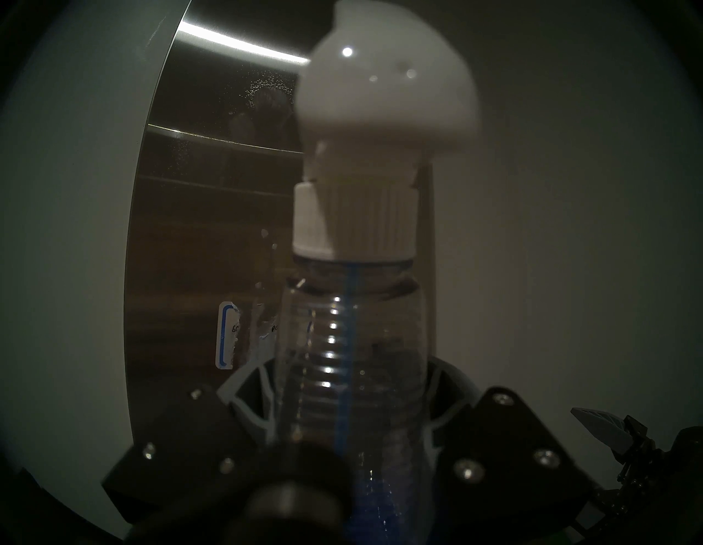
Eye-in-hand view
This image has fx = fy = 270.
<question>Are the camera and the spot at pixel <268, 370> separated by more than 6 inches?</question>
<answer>No</answer>
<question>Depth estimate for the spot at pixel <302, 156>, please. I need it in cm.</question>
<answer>Roughly 25.9 centimetres</answer>
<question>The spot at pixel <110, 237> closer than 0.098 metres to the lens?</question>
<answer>No</answer>
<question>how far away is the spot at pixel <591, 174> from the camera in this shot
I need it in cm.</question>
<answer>Roughly 36.4 centimetres</answer>
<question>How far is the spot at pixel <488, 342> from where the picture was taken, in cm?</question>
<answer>Roughly 41.8 centimetres</answer>
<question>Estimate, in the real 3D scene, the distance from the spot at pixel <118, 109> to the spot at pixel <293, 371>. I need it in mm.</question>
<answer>Roughly 289 millimetres</answer>
